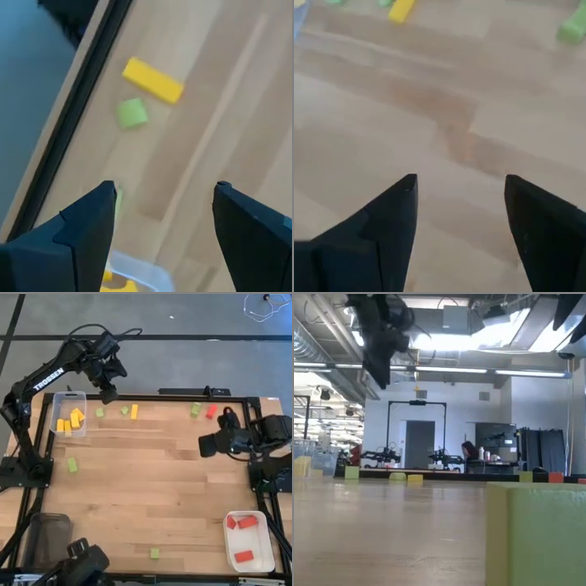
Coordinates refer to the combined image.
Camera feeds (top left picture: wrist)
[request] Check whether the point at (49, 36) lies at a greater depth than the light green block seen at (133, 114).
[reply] yes
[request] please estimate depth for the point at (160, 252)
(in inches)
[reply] about 13.1 inches
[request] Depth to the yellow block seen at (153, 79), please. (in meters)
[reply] about 0.314 meters
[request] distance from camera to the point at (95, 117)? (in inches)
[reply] about 12.9 inches
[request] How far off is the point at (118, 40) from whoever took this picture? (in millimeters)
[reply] about 323 millimeters
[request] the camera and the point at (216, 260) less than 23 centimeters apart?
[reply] no
